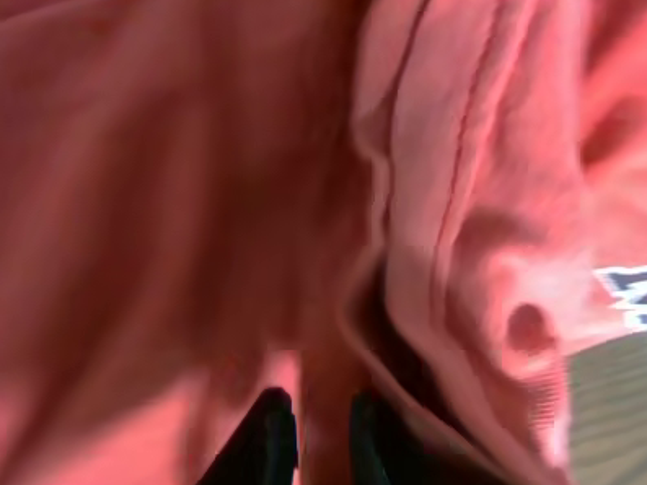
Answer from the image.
For the log: distance between the surface at column 222, row 371 and the red fabric at pixel column 126, row 178 in cm? A rough figure will do. Number only.
6
distance camera the red fabric at pixel column 126, row 178
Report lengths in cm. A rough figure will do. Number only.
14
Can you tell how far the surface at column 364, row 103 is from the camera in cm? A rough figure will do. Number only.
13
Depth of the surface at column 222, row 371 from the viewer in cm? A rough figure will do. Number only.
16
Roughly how much farther back than the surface at column 382, row 404 is the surface at column 435, row 305 in cm? A rough figure will do. Number only.
3
